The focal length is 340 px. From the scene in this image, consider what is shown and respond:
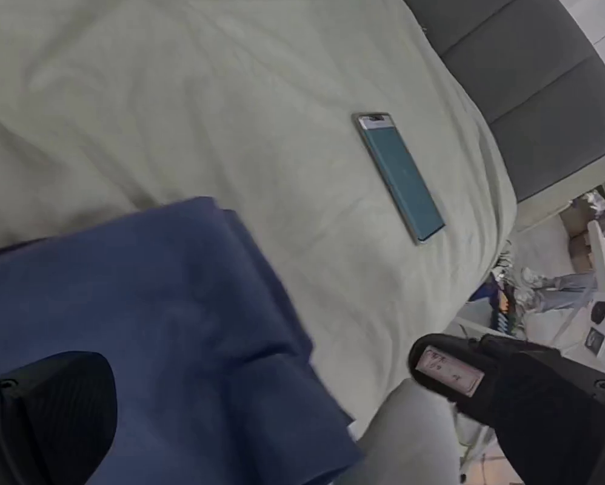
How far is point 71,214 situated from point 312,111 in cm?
24.9

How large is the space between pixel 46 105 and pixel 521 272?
8.094 ft

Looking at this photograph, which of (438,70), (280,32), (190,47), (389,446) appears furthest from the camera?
(438,70)

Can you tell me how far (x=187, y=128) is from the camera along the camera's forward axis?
0.235 metres

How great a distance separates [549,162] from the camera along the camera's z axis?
51.5cm

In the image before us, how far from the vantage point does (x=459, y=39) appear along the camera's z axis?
0.537 metres

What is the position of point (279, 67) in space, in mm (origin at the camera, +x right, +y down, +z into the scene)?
(-24, -177, 321)

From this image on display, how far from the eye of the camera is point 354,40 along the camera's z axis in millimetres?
434

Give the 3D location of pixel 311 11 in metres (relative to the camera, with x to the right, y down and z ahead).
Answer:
(0.013, -0.306, 0.391)

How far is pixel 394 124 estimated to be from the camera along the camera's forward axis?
42.0 centimetres

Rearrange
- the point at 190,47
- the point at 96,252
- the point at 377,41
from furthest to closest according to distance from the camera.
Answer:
1. the point at 377,41
2. the point at 190,47
3. the point at 96,252

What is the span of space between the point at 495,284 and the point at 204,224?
150.2cm

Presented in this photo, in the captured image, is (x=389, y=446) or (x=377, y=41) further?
(x=377, y=41)

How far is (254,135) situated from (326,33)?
0.764ft

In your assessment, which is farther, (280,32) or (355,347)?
(280,32)

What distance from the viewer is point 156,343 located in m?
0.164

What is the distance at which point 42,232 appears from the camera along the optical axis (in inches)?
6.10

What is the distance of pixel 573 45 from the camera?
40.7 centimetres

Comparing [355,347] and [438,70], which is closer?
[355,347]

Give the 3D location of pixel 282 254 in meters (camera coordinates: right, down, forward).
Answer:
(-0.015, 0.009, 0.255)

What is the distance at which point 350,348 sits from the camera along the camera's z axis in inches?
10.54

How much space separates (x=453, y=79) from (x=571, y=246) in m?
3.469

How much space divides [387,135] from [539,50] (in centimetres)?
37.7
